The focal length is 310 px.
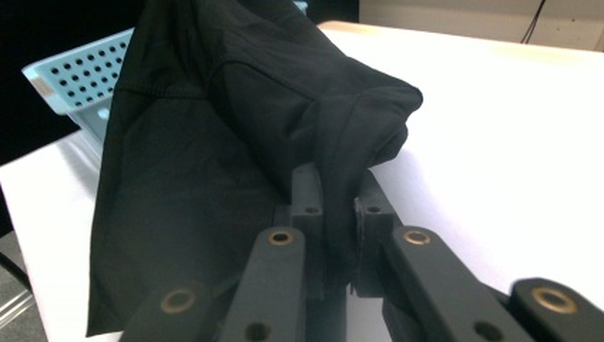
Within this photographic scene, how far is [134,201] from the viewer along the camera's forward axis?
0.175 m

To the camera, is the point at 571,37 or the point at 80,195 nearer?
the point at 80,195

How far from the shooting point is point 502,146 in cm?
26.3

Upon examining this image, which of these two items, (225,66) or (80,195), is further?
(80,195)

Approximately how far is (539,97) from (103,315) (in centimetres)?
39.1

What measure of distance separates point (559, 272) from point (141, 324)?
22.1cm

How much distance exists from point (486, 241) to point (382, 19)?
157.3 cm

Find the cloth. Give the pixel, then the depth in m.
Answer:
(235, 143), 0.190 m

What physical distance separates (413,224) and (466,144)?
0.341 ft

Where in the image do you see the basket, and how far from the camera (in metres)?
(79, 79), 0.401 metres

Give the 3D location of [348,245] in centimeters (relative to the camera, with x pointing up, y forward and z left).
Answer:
(-2.1, 8.7, -1.3)

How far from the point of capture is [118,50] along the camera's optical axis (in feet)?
1.380

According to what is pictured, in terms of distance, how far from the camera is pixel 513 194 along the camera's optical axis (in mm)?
225

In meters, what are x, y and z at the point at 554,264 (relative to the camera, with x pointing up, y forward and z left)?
(-0.056, 0.183, -0.151)

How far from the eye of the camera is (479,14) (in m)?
1.271

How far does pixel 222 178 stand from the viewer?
179mm

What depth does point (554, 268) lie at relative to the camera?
0.181 metres

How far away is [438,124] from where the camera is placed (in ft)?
0.980

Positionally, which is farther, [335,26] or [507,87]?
[335,26]
